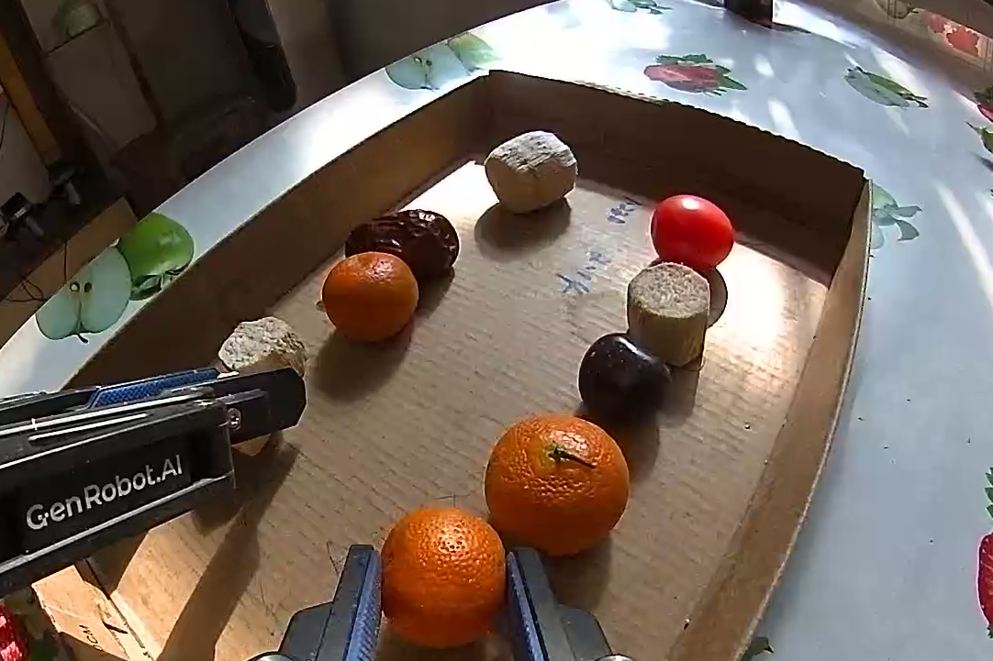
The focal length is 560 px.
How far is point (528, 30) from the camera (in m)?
0.361
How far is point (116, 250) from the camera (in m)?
0.252
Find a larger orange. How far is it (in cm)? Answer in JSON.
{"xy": [556, 482], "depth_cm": 12.5}
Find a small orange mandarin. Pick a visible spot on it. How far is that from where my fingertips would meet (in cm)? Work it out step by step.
Where the fingertips would meet: at (441, 569), depth ≈ 12.9 cm
Small orange mandarin: at (442, 575), depth ≈ 11.1 cm
Forward = object depth − fingertip depth = 11.1 − 12.9 = -1.8 cm
Right of the fingertips ≈ 0.0 cm
Down from the fingertips ≈ -0.4 cm
Total distance = √(forward² + right² + down²) = √((-1.8)² + 0.0² + (-0.4)²) = 1.8 cm
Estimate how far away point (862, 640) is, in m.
0.112
